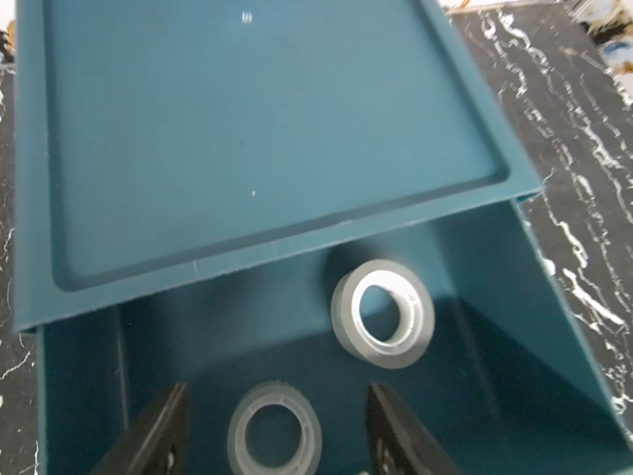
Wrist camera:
Measure how far the open drawer seen at 584,376 is from the gripper's fingertips.
(A) 11.3 cm
(B) 17.0 cm
(C) 25.7 cm
A
